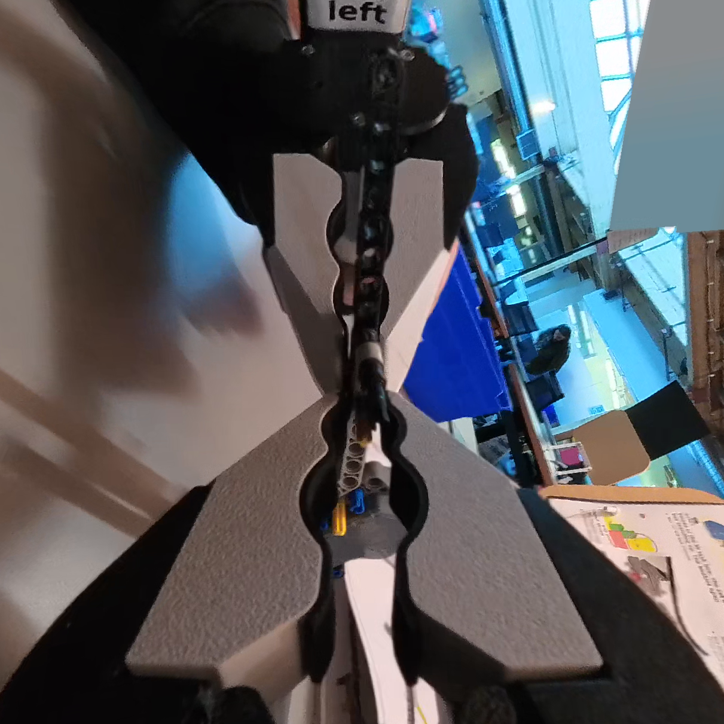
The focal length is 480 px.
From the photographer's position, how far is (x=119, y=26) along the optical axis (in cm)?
27.1

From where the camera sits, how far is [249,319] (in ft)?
0.962

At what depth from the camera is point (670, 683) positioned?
5.5 cm

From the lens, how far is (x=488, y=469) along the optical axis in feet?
0.317

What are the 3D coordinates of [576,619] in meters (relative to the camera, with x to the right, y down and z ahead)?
(0.031, 0.038, 0.064)

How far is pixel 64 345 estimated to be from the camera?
16.9cm

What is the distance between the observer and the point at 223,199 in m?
0.329

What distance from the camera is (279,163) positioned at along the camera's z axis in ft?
0.629

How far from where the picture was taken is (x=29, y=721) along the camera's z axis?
0.167ft

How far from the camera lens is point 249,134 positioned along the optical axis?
0.653 ft
